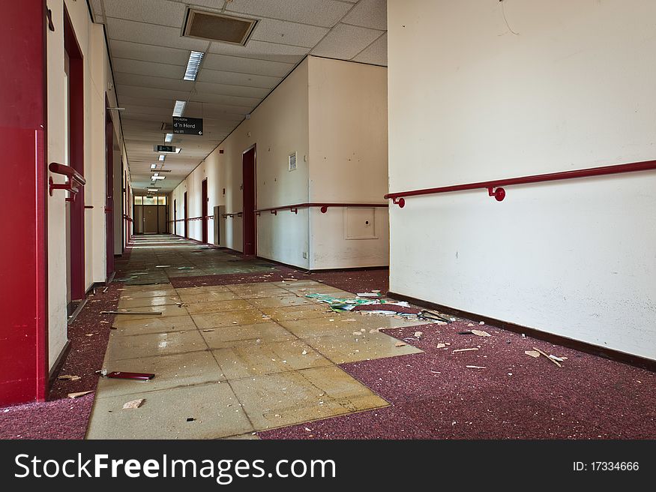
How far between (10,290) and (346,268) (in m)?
5.05

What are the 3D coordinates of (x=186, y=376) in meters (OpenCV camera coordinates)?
(-0.68, 0.62, 2.06)

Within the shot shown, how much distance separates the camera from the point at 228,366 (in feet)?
7.20

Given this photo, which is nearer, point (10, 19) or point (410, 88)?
point (10, 19)

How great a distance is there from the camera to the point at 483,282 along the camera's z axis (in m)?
3.06

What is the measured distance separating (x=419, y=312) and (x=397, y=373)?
1508 mm

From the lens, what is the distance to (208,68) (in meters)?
6.58

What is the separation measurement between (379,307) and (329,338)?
1.11 meters

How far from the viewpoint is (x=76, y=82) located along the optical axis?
13.2ft

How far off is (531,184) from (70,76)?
13.4 feet

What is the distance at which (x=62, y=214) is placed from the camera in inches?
88.2

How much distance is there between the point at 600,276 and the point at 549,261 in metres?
0.31

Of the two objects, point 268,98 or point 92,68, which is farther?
point 268,98

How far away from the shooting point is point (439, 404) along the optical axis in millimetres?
1702

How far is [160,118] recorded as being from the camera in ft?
31.6

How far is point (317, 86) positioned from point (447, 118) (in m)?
3.25

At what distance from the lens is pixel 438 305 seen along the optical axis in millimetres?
3542

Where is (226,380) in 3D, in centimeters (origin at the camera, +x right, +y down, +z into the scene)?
(-47, 62, 199)

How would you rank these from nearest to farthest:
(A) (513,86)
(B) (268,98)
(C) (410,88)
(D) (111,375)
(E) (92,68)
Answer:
(D) (111,375) < (A) (513,86) < (C) (410,88) < (E) (92,68) < (B) (268,98)

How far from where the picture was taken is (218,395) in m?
1.81

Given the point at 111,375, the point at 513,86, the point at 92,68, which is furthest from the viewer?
the point at 92,68

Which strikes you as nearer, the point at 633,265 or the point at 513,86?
the point at 633,265
